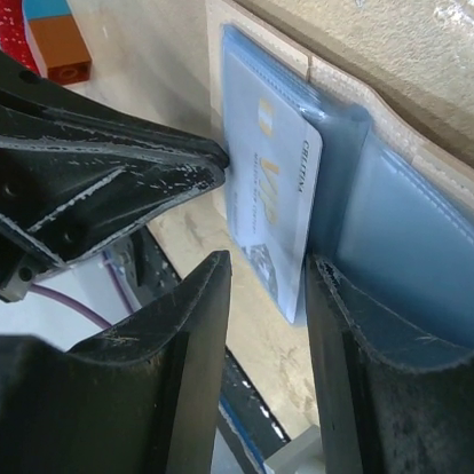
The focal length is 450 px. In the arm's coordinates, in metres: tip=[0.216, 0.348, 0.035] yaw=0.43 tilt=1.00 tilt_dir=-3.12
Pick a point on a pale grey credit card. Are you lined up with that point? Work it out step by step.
Pale grey credit card: at (274, 148)
Where the gripper would land, going straight down: (285, 251)
Error right in the image ≈ -0.007 m
Error up in the image ≈ 0.036 m
Image right, in the arm's axes = (cos(yaw), sin(yaw)) = (cos(0.43), sin(0.43)) = (0.909, 0.417)
Image up, in the arm's axes = (-sin(yaw), cos(yaw)) = (-0.417, 0.909)
Move = error right * image right + error up * image up = -0.007 * (0.909, 0.417) + 0.036 * (-0.417, 0.909) = (-0.021, 0.030) m
New position = tip + move = (0.216, 0.348) + (-0.021, 0.030) = (0.195, 0.378) m
Length of the move = sqrt((-0.021)^2 + 0.030^2) = 0.037 m
Lined up (within 0.02 m)? 0.037 >= 0.02, so no
